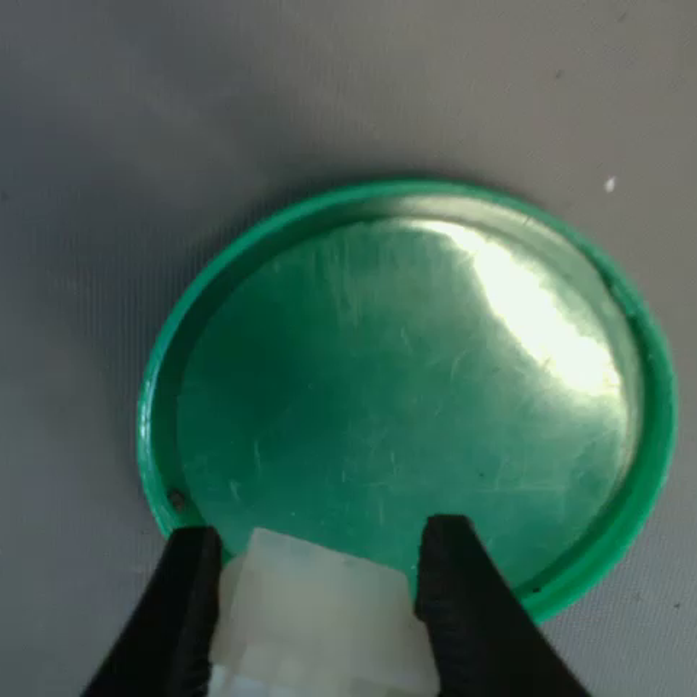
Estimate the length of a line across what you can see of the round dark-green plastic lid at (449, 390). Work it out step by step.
True size: about 8.6 cm
Endpoints: (162, 330), (672, 437)
Apparent size = sqrt((672 - 162)^2 + (437 - 330)^2) = 521 px
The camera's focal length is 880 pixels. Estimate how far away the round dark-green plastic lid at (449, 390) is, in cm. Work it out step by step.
Distance from the camera = focal length * true size / apparent size = 880 * 8.6 / 521 = 14.5 cm
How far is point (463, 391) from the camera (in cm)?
14.7
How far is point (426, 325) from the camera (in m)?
0.143
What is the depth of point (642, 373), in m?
0.145
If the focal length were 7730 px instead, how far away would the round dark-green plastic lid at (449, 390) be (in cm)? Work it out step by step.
Distance from the camera = focal length * true size / apparent size = 7730 * 8.6 / 521 = 127.6 cm
